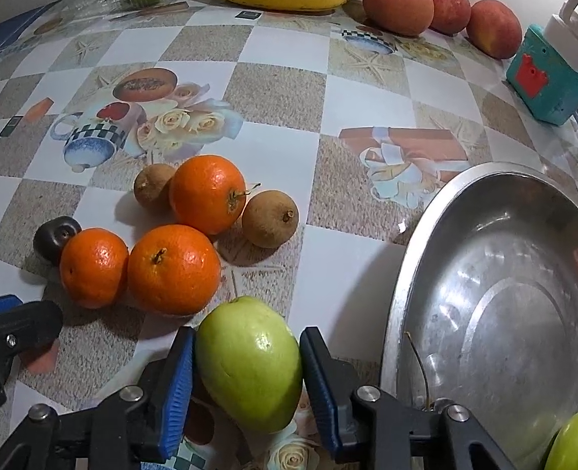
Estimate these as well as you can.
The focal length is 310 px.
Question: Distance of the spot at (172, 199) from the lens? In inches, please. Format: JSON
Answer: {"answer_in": 5.1}

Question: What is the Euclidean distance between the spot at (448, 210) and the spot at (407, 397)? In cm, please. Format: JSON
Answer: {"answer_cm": 8.7}

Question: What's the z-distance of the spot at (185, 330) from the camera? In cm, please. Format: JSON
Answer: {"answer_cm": 10.8}

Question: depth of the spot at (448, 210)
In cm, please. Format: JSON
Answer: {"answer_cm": 13.5}

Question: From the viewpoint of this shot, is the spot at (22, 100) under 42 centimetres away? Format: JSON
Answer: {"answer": true}

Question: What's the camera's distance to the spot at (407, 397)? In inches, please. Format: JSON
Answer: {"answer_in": 4.6}

